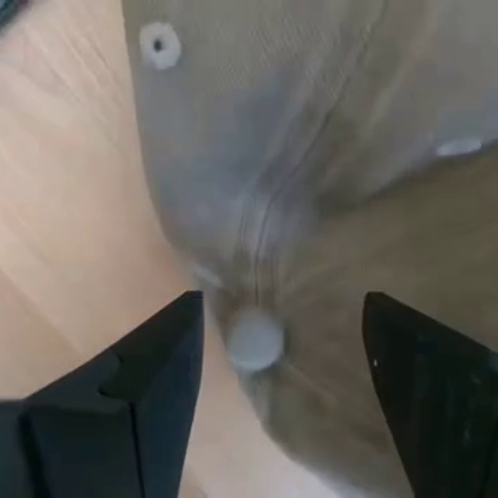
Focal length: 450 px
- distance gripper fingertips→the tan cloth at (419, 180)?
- Around 57mm.
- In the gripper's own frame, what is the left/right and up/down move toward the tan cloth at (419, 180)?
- 41mm to the right, 30mm up.
